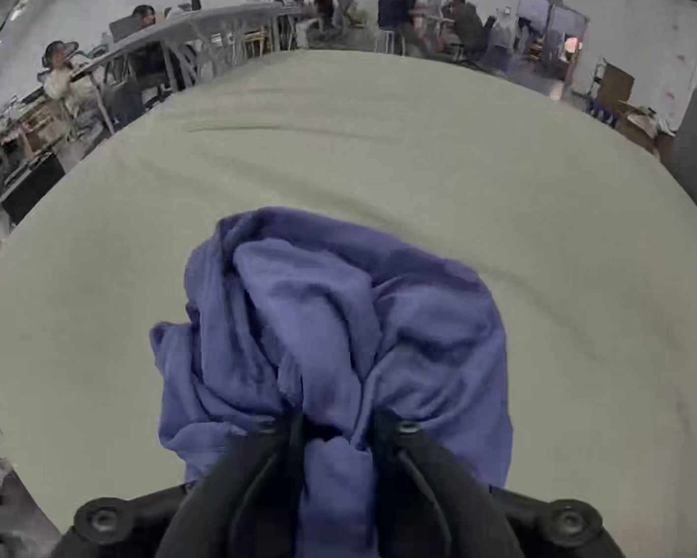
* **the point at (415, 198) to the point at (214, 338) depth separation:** 182 mm
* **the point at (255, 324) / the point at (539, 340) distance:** 213 mm
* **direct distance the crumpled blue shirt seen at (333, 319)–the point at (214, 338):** 50 mm
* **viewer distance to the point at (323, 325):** 101 mm
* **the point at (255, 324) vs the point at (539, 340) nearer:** the point at (255, 324)
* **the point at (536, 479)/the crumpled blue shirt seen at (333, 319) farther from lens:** the point at (536, 479)
